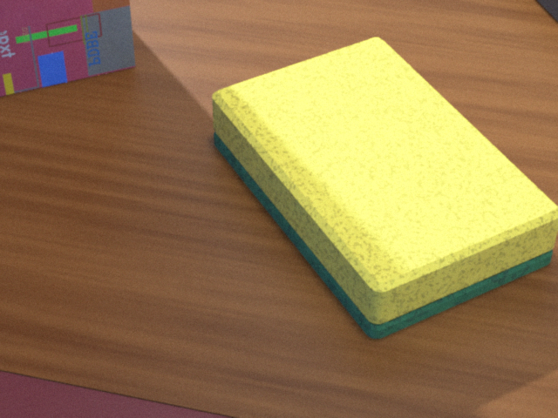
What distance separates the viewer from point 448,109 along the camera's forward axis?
42.7cm

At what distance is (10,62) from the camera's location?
0.459 meters

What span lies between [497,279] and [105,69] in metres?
0.176

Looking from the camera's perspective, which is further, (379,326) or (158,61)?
(158,61)

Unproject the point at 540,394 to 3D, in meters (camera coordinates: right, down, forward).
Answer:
(0.078, 0.055, 0.368)

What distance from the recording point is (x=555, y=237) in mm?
398

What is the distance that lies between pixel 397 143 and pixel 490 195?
0.038 m

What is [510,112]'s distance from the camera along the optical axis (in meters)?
0.464

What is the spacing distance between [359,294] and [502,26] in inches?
6.86

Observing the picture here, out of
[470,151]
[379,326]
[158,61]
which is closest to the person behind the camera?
[379,326]

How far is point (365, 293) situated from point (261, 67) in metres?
0.140

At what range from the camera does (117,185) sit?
0.433 metres

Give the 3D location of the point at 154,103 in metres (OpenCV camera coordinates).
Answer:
(-0.047, -0.040, 0.467)

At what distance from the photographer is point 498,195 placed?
1.297 feet

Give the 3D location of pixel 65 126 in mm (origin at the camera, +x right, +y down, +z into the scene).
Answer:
(-78, -30, 456)

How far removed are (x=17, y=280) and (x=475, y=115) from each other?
0.179 meters

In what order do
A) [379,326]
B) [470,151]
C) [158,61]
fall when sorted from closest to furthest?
[379,326] → [470,151] → [158,61]

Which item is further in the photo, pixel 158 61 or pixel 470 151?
pixel 158 61

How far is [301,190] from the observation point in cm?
39.6

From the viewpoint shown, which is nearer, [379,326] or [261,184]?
[379,326]

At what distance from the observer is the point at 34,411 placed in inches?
14.31

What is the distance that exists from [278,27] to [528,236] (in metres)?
0.161

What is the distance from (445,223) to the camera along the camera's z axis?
386 millimetres
